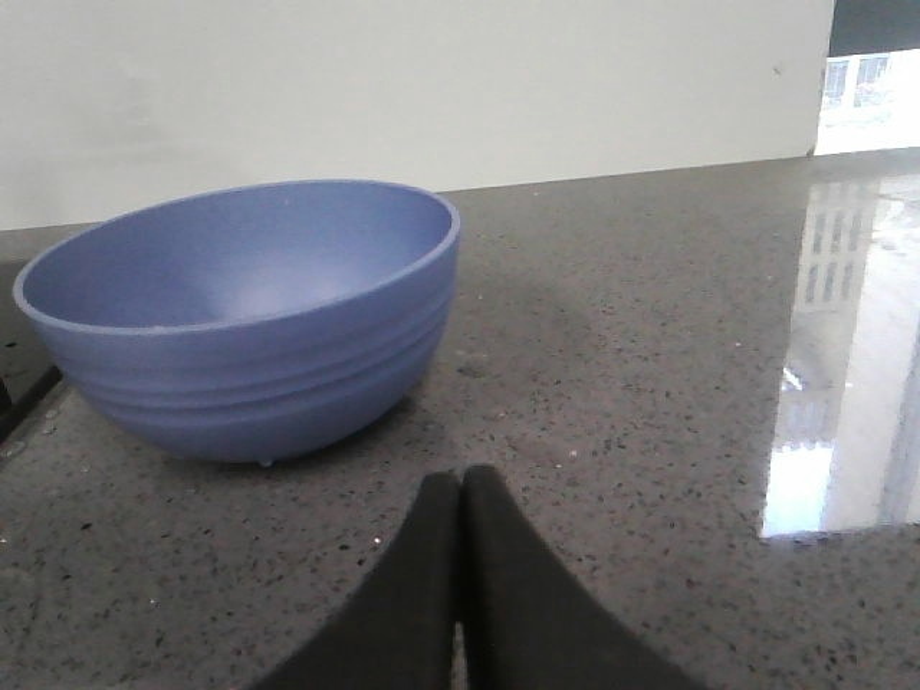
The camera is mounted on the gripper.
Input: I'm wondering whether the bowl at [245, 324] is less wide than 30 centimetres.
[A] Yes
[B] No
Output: A
